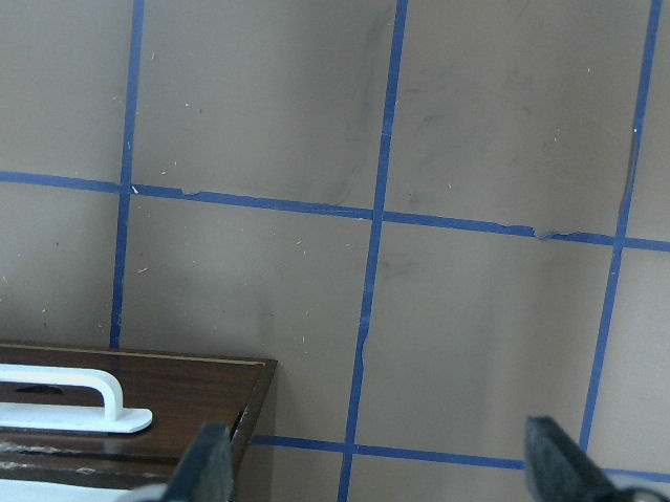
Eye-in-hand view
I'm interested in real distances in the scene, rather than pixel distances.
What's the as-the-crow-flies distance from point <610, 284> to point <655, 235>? Approx. 2.5 inches
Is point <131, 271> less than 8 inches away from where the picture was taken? No
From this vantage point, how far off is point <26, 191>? Approx. 18.4 inches
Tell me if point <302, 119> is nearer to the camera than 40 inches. Yes
